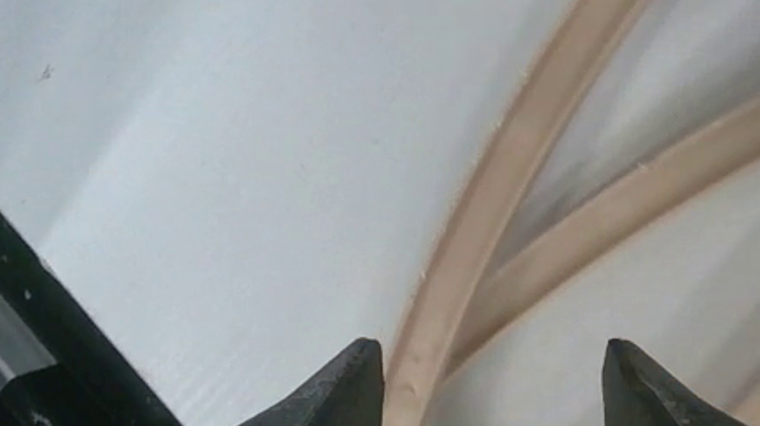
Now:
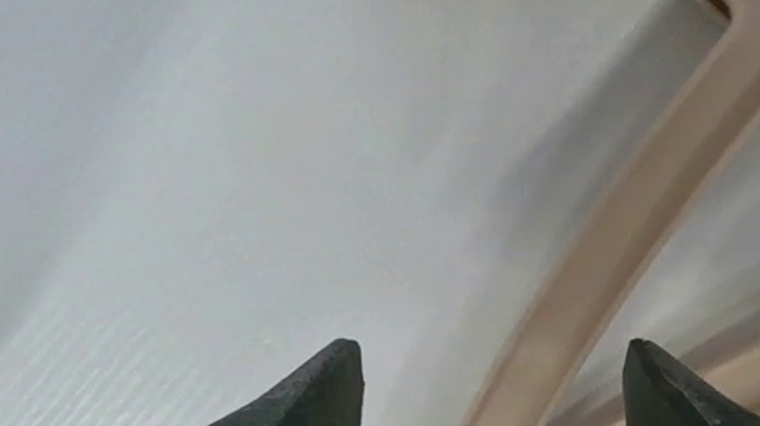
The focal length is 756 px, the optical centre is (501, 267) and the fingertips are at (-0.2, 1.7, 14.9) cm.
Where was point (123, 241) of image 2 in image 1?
[193, 82]
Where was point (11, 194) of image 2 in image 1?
[103, 47]
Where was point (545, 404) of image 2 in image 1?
[524, 183]
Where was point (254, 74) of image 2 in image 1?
out of view
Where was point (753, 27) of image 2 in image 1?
out of view
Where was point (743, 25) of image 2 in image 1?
out of view
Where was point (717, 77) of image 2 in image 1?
out of view
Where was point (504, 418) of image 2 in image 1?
[491, 196]
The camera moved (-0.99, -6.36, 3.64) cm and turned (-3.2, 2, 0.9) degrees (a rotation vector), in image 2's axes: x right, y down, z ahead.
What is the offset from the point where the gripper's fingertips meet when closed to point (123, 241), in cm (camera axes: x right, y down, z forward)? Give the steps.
Match in image 1: (193, 82)
Lens distortion: small
Corrected for the turn = (193, 82) rotated by (3.2, -2, -0.9) degrees = (153, 39)
Parallax in y = 39 - 241 = -202 px
Pixels from centre = 39 - 267 = -228 px
Depth = (focal length * move down - pixels from centre * move ahead) / parallax = (756 * (-6.36) - (-228) * 3.64) / (-202) = (-4808.16 - (-829.92)) / (-202) = -3978.24 / (-202) = 19.7 cm
Right of the camera = (x - centre x) * depth / focal length = (123 - 501) * 19.7 / 756 = -9.8 cm
Down from the camera = (y - centre y) * depth / focal length = (241 - 267) * 19.7 / 756 = -0.7 cm
From the fingertips = (right, down, depth) - fingertips = (-9.8, -0.7, 19.7) - (-0.2, 1.7, 14.9) = (-9.6, -2.4, 4.8) cm
Between the fingers? no
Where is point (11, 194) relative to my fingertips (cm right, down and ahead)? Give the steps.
Match in image 1: (103, 47)
Lens distortion: small
Corrected for the turn = (103, 47) rotated by (3.2, -2, -0.9) degrees = (57, 2)
Parallax in y = 2 - 194 = -192 px
Pixels from centre = 2 - 267 = -265 px
Depth = (focal length * move down - pixels from centre * move ahead) / parallax = (756 * (-6.36) - (-265) * 3.64) / (-192) = (-4808.16 - (-964.6)) / (-192) = -3843.56 / (-192) = 20.0 cm
Right of the camera = (x - centre x) * depth / focal length = (11 - 501) * 20.0 / 756 = -13.0 cm
Down from the camera = (y - centre y) * depth / focal length = (194 - 267) * 20.0 / 756 = -1.9 cm
From the fingertips = (right, down, depth) - fingertips = (-13.0, -1.9, 20.0) - (-0.2, 1.7, 14.9) = (-12.8, -3.6, 5.1) cm
Between the fingers? no
